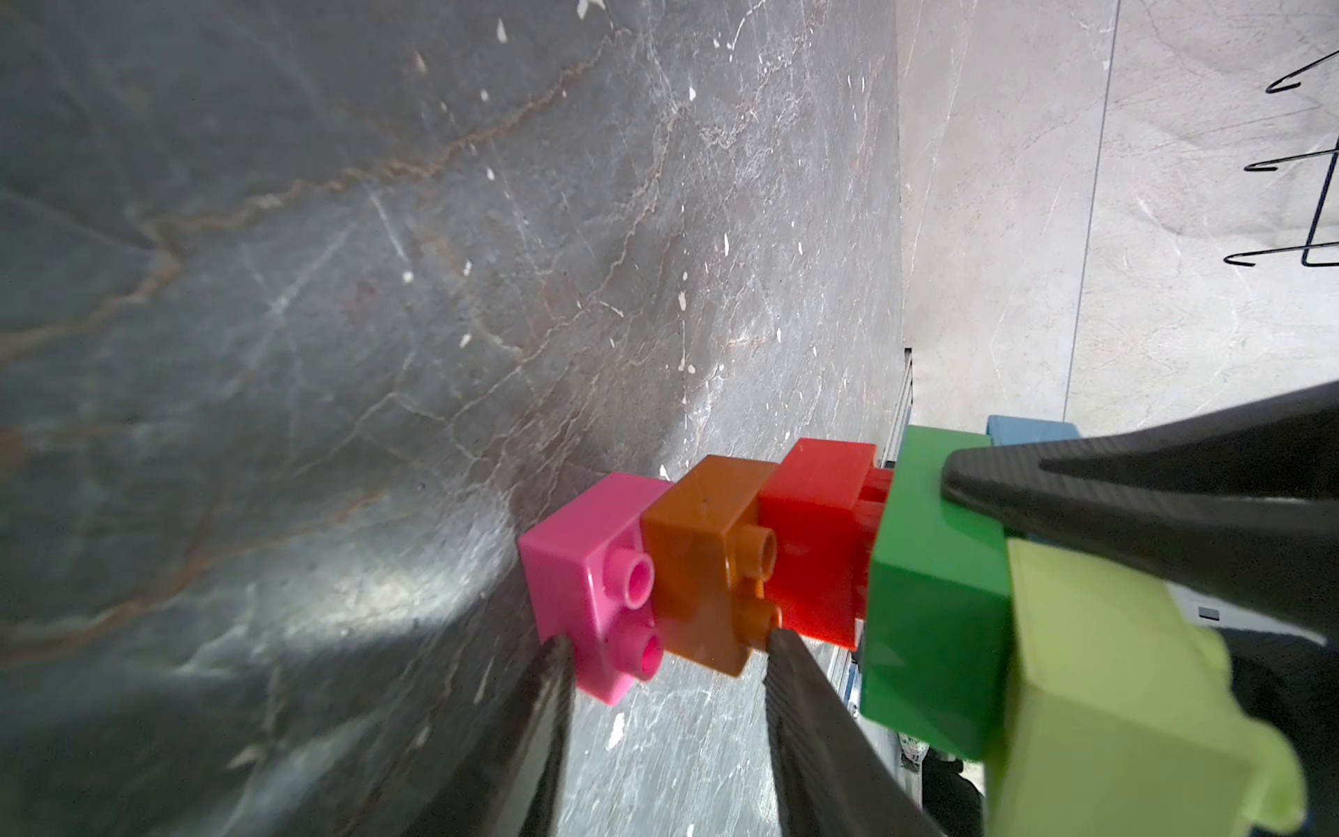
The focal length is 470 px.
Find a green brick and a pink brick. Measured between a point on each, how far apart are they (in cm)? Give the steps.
Green brick: pixel (950, 538), depth ≈ 7.5 cm
Pink brick: pixel (583, 556), depth ≈ 8.0 cm
Offset in the image plane ≈ 6.0 cm
Depth offset = 8.0 - 7.5 = 0.5 cm
Total distance = √(offset in the image plane² + depth offset²) = √(6.0² + 0.5²) = 6.0 cm
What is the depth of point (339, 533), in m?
0.06
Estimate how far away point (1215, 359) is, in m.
0.52
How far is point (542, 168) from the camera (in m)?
0.09
